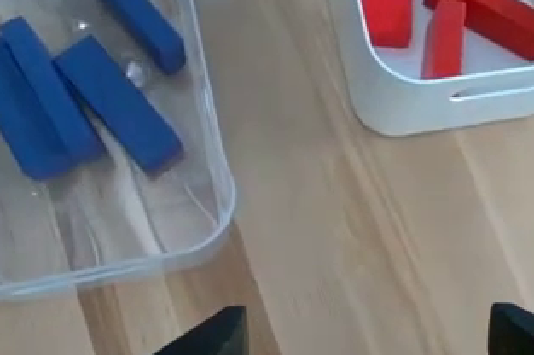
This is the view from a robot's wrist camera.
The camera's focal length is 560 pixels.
1. Which side of the red block at (x=519, y=26), right or left as the camera sees it, would you poke so that it slides farther from the blue block at (x=147, y=137)?
left
2. Treated as a south-up map, would the red block at (x=519, y=26) lie to the south of the blue block at (x=147, y=137)?
yes
3. If the blue block at (x=147, y=137) were shoved straight toward the red block at (x=519, y=26), which way would it slide in the camera's view, right or left?
right
